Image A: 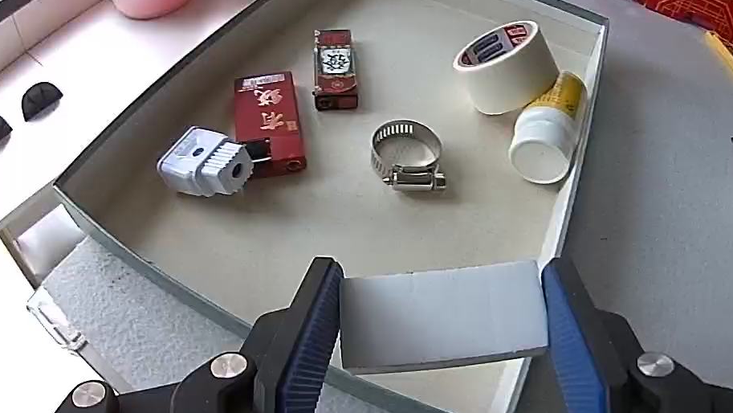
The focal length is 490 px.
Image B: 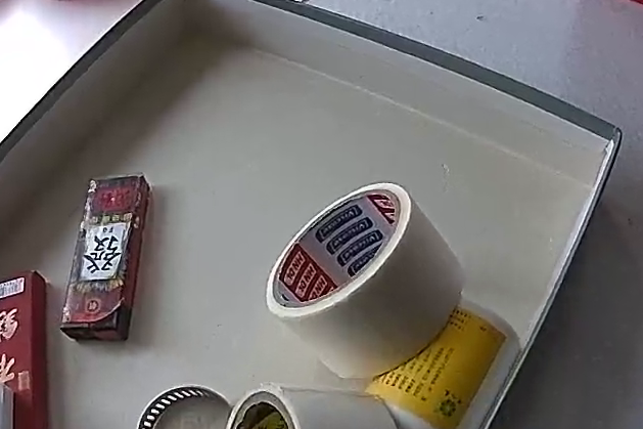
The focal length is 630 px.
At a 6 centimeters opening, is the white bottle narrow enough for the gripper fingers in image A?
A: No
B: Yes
B
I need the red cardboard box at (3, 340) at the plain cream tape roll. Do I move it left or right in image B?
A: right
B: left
A
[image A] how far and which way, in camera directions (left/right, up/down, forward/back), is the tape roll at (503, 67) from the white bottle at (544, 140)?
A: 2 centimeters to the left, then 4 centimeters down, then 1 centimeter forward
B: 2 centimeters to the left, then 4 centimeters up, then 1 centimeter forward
B
